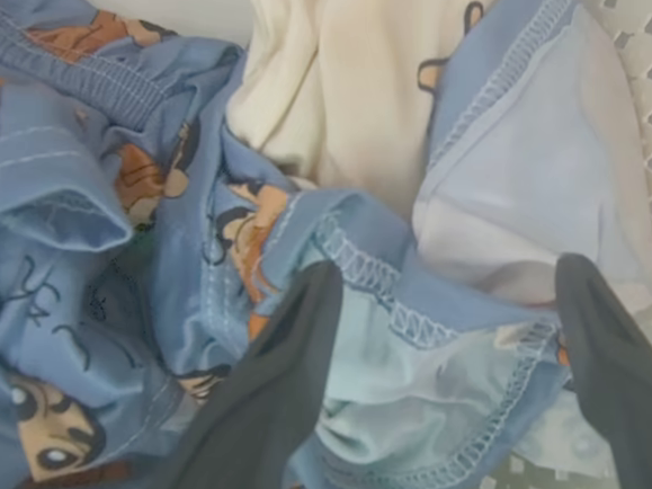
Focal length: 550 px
**Question:** please estimate depth for the spot at (175, 357)
I need it in m. Leave out the unit.
**Answer:** 0.167

**Question:** How distant is the clothes at pixel (26, 152) from the spot at (175, 357) in m? Leave out the unit.
**Answer:** 0.066

**Question:** Please report the distance between the lens and the clothes at pixel (26, 152). I need it in m. Leave out the unit.
**Answer:** 0.127

**Question:** Could you estimate how far the spot at (51, 417) is from the camera in m? Leave out the unit.
**Answer:** 0.154

**Question:** distance camera the spot at (116, 329)
I need it in m. Leave out the unit.
**Answer:** 0.159

**Question:** Quick one: depth of the spot at (43, 156) in m? Leave out the unit.
**Answer:** 0.127

**Question:** Tell me the distance from the viewpoint to the spot at (92, 383). I need it in m. Leave out the unit.
**Answer:** 0.146

**Question:** depth from camera for the spot at (88, 14)
I need it in m. Leave out the unit.
**Answer:** 0.181

